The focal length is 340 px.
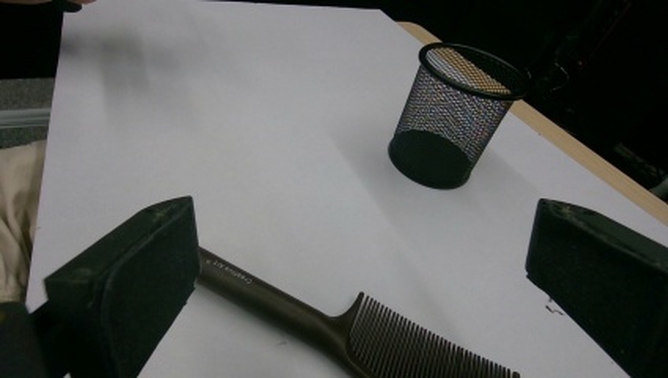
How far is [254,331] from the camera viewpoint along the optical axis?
0.19m

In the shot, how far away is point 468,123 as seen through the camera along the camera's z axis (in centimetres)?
26.4

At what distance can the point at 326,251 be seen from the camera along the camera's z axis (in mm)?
240

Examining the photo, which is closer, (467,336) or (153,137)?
(467,336)

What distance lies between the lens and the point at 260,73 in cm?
40.3

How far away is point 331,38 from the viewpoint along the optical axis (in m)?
0.52

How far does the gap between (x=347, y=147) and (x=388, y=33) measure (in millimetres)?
337

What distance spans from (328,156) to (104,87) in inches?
9.00

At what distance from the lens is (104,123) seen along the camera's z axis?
29.3 centimetres

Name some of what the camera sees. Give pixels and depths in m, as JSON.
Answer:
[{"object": "comb", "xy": [347, 323], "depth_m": 0.195}]

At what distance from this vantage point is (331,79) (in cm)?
42.2

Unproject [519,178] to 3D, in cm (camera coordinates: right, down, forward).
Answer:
(18.8, -1.0, 34.5)

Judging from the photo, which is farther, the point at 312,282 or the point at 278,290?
the point at 312,282

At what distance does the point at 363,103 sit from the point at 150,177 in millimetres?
239

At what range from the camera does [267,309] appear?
190 millimetres

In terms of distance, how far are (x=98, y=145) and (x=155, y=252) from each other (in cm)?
26.1

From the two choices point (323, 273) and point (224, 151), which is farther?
point (224, 151)

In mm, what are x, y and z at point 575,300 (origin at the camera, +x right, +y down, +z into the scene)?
(54, 25, 76)
